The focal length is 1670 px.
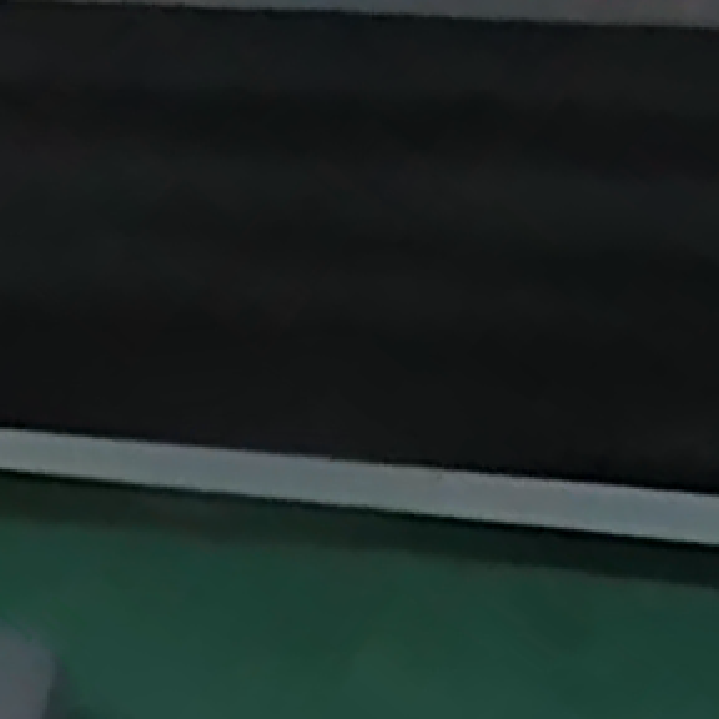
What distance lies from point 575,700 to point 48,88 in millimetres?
192

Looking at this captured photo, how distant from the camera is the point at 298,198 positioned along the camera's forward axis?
1.205 feet

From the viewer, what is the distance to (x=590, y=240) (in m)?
0.363

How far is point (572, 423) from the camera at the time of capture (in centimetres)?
41.9

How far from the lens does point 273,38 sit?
0.336 m

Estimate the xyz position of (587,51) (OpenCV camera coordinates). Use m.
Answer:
(0.044, -0.060, 0.326)

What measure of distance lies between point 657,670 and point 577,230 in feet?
0.389

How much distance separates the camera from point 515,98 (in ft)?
1.106

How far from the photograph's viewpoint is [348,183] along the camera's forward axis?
36.3cm

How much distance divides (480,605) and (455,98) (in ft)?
0.466

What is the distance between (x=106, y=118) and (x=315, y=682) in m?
0.150

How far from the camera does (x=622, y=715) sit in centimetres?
40.5

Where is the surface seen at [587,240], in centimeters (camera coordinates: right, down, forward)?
(4.9, -2.6, 36.3)

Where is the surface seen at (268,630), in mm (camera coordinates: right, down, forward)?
(-23, 69, 424)

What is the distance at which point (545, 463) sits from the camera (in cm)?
43.4

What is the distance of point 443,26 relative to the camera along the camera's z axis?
329 mm
